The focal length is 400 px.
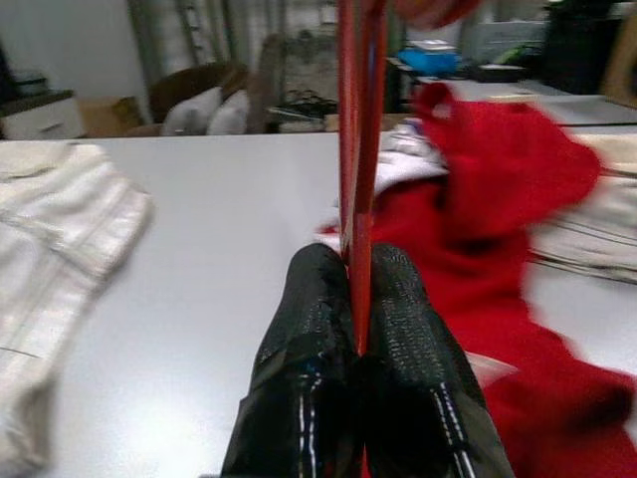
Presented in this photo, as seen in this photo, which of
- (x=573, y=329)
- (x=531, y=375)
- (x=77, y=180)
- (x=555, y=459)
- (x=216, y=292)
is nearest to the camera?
(x=555, y=459)

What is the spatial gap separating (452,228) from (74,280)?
0.958 feet

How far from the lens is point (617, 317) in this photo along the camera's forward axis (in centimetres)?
29.4

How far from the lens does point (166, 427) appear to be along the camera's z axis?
8.79 inches

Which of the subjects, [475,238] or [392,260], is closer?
[392,260]

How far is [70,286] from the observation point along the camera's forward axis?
0.319 meters

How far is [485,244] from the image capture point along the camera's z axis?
0.286 m

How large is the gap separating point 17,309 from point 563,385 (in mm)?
332

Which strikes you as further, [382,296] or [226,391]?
[226,391]

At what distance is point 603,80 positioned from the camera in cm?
104.6

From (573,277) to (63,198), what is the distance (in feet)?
1.458

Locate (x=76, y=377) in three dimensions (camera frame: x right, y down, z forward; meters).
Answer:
(-0.150, 0.089, 0.257)

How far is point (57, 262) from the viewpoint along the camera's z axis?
1.040 ft

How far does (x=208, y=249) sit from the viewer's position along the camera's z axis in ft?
1.312

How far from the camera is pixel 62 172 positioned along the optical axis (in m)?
0.399

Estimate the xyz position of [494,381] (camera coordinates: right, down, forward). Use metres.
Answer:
(0.083, 0.068, 0.191)

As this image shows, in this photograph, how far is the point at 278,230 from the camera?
0.431 m

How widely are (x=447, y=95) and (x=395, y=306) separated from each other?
38.7cm

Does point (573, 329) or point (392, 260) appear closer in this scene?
point (392, 260)

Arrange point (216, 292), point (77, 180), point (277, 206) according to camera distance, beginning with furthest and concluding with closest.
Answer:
point (277, 206), point (77, 180), point (216, 292)

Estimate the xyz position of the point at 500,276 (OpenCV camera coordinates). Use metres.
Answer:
(0.124, 0.027, 0.276)

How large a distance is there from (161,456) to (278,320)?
0.186 meters
